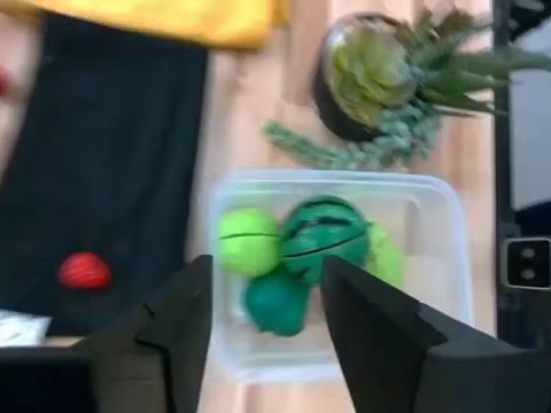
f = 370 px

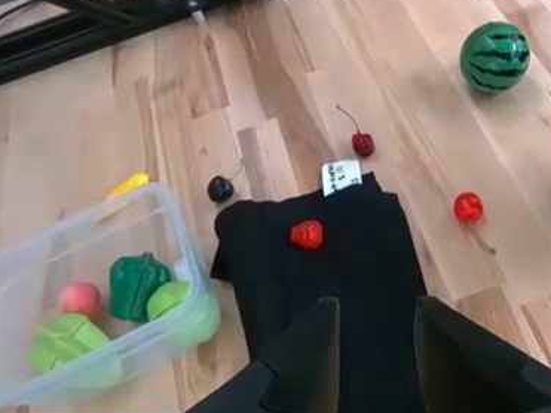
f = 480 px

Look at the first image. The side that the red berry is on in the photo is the left.
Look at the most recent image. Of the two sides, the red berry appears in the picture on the right.
